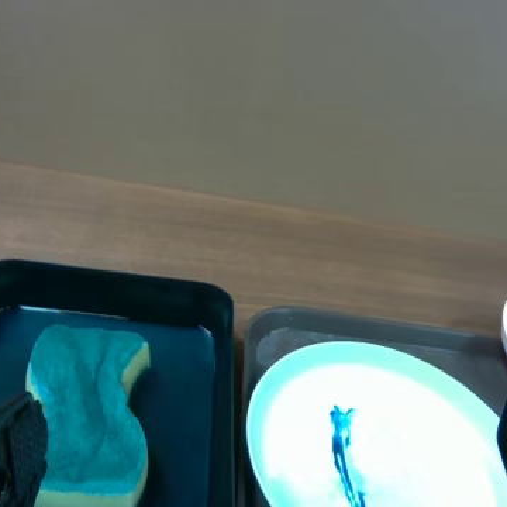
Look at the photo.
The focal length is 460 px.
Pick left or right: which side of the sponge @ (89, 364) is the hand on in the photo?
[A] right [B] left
A
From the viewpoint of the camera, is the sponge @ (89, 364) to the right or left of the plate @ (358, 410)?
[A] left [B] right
A
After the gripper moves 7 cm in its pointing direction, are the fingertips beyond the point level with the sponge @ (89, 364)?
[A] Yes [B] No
B
